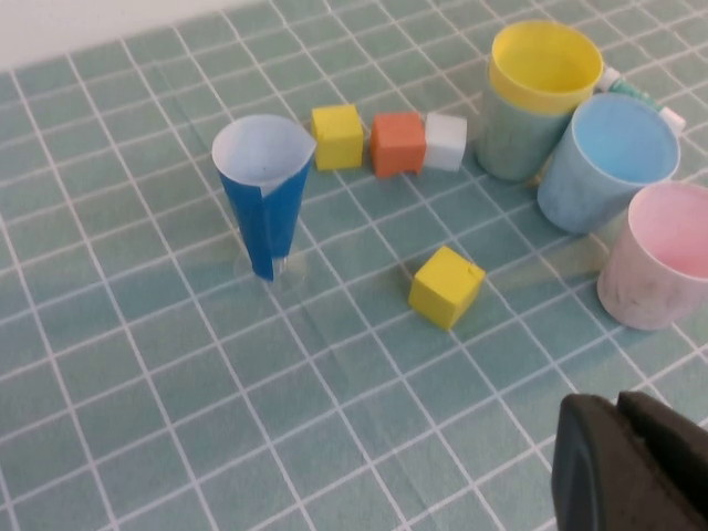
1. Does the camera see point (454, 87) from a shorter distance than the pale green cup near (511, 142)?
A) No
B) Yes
A) No
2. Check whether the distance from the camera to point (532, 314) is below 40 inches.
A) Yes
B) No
A) Yes
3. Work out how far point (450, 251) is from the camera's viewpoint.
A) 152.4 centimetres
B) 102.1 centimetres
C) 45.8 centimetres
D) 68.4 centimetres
C) 45.8 centimetres
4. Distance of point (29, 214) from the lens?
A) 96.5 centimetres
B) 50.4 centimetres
B) 50.4 centimetres
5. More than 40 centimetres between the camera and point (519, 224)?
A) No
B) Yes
B) Yes
